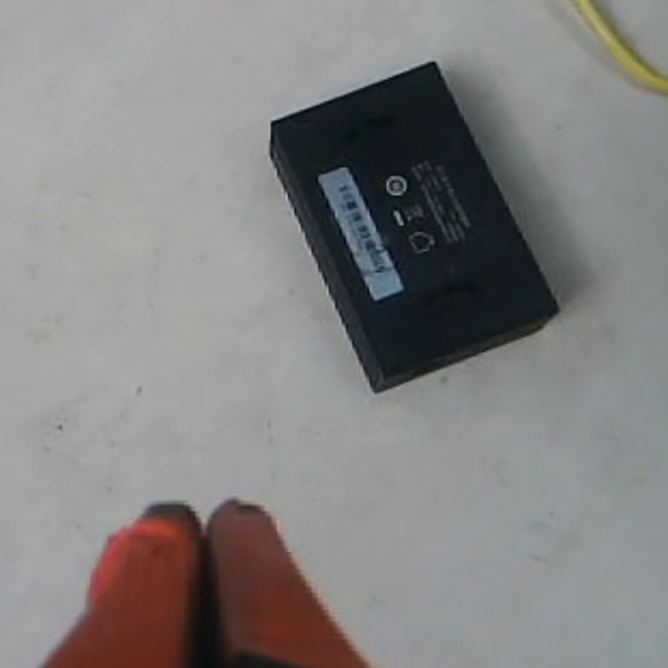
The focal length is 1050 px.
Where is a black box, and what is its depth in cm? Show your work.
Location: (432, 276)
Edge pixels: (353, 92), (469, 356)
Size in pixels = sqrt((469 - 353)**2 + (356 - 92)**2) = 288 px
Physical size ~ 8.2 cm
Distance = focal length * physical size / size in pixels = 1050 * 8.2 / 288 = 29.9 cm
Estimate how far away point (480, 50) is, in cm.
33.0
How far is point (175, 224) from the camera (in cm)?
31.8
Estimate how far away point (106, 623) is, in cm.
8.8
